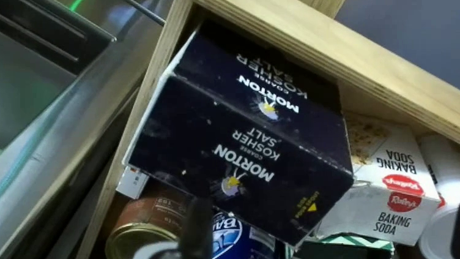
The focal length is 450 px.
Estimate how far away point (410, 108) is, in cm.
33.8
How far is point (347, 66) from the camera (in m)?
0.324
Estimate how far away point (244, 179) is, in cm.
28.5
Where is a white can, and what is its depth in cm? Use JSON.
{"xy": [458, 181], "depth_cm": 37.1}
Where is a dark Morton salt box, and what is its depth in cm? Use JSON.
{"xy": [241, 141], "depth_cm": 27.0}
